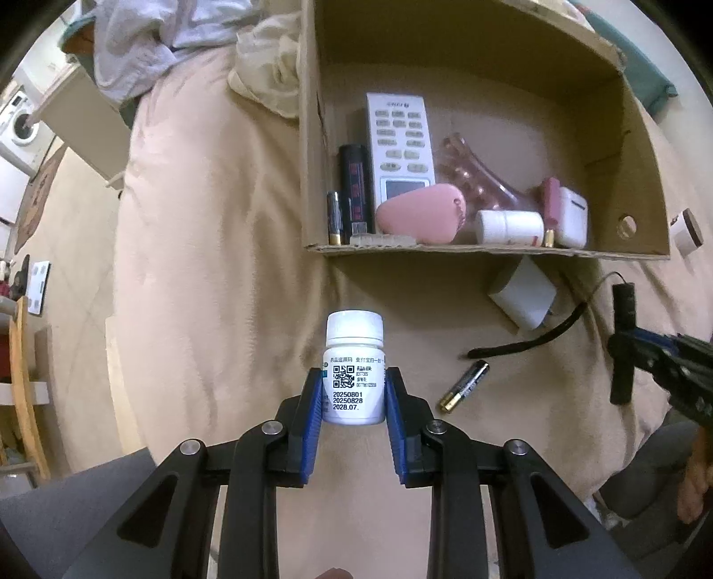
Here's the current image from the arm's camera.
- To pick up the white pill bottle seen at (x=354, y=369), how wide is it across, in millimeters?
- Looks like 26 mm.
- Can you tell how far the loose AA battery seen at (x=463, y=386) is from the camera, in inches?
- The loose AA battery seen at (x=463, y=386) sits about 6.5 in away.
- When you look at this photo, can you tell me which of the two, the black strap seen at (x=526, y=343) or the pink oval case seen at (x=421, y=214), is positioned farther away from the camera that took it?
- The black strap lies farther out.
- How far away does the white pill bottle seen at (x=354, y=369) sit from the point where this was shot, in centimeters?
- 10.5 cm or so.
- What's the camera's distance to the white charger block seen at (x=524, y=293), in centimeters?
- I'd estimate 16.6 cm.
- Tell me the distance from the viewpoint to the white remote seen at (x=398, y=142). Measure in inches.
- Somewhere near 6.5 in.
